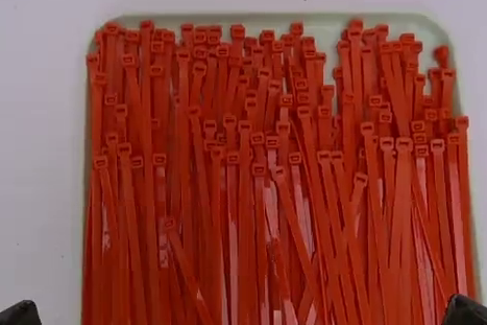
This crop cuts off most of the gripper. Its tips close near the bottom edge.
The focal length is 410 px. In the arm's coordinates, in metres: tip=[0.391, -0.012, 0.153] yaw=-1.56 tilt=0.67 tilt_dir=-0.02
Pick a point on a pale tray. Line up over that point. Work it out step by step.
Pale tray: at (326, 20)
Where the gripper would land: (235, 282)
Error right in the picture ≈ 0.067 m
Error up in the picture ≈ 0.185 m
Picture right, in the arm's axes = (cos(yaw), sin(yaw)) = (cos(-1.56), sin(-1.56)) = (0.011, -1.000)
Picture up, in the arm's axes = (-sin(yaw), cos(yaw)) = (1.000, 0.011)
Move = error right × picture right + error up × picture up = 0.067 × (0.011, -1.000) + 0.185 × (1.000, 0.011) = (0.186, -0.065) m
Target = tip + move = (0.391, -0.012) + (0.186, -0.065) = (0.577, -0.077) m
Distance to move = √(0.186² + (-0.065)²) = 0.197 m
Lined up already (within 0.02 m)? 0.197 ≥ 0.02, so no
